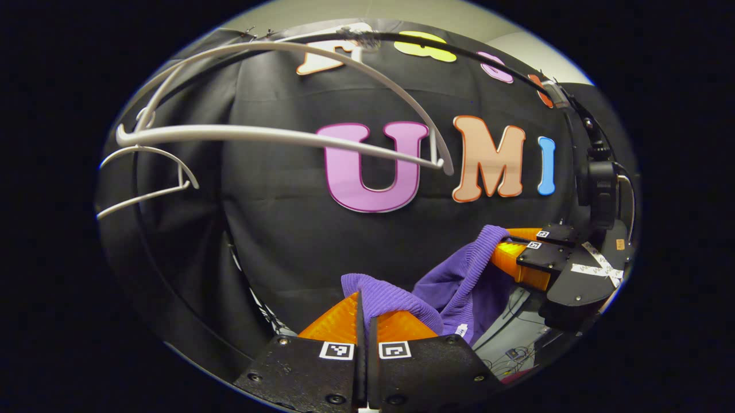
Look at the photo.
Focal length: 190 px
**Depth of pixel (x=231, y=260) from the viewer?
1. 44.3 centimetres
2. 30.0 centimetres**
1.

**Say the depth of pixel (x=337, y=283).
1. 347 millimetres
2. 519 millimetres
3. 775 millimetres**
2.

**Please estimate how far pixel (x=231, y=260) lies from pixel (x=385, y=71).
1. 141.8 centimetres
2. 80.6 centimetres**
2.

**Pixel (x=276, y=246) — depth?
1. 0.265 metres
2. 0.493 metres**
2.

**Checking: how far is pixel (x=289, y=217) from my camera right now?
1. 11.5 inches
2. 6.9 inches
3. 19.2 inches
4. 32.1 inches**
3.

